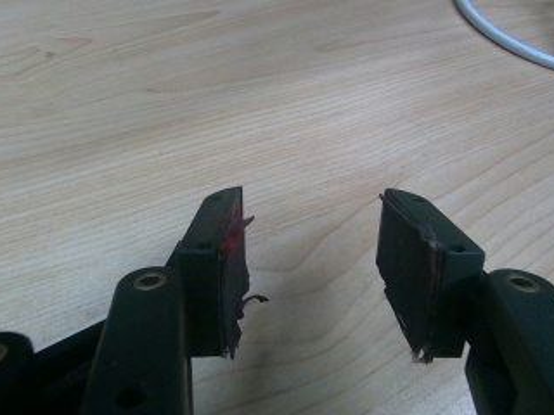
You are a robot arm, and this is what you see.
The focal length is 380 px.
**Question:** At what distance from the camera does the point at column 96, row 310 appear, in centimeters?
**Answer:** Roughly 12.1 cm from the viewpoint.

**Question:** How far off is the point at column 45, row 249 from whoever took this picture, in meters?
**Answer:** Approximately 0.132 m.

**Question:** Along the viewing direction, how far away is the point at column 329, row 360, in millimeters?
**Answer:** The depth is 116 mm.

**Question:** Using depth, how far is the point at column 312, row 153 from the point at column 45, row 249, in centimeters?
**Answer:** Best guess: 10.8 cm.

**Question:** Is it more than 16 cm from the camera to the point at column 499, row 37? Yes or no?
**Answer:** yes

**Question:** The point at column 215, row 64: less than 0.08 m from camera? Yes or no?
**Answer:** no

